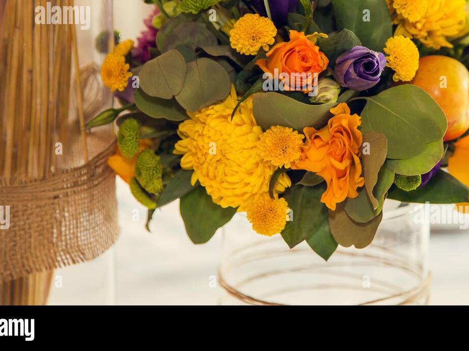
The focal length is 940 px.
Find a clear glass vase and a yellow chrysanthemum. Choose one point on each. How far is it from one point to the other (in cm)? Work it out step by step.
Clear glass vase: pixel (332, 276), depth ~ 75.1 cm
Yellow chrysanthemum: pixel (225, 153), depth ~ 65.4 cm
Gap across the image ~ 13.1 cm
Depth gap = 75.1 - 65.4 = 9.7 cm
Total distance = sqrt(gap across the image**2 + depth gap**2) = sqrt(13.1**2 + 9.7**2) = 16.3 cm
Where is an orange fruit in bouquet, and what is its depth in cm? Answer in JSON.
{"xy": [448, 91], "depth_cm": 67.8}
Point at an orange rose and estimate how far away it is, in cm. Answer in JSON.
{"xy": [334, 154], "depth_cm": 64.2}
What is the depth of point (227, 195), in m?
0.660
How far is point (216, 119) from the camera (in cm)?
66.2
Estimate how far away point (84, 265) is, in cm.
74.1
